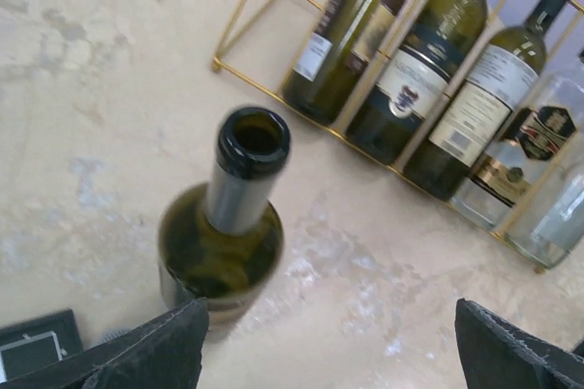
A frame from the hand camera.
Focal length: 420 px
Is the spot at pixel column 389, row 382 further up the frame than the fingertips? no
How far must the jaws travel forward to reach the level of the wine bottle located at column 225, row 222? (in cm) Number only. 6.0
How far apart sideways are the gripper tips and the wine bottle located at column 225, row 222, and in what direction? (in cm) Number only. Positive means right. -5.3
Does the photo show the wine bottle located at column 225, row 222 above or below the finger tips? above
